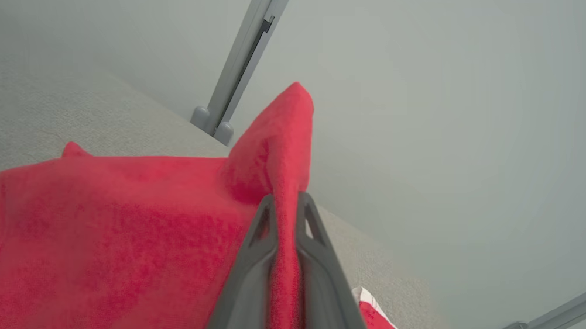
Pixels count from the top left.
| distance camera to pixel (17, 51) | 30.7 cm |
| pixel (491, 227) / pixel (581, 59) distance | 37.3 cm |
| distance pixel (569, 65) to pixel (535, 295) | 56.0 cm |
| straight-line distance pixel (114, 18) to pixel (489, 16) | 77.4 cm |
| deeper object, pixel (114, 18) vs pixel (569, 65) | pixel (114, 18) |
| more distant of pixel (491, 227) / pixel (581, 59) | pixel (491, 227) |
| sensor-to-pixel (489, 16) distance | 51.7 cm |
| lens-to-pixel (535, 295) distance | 72.3 cm |
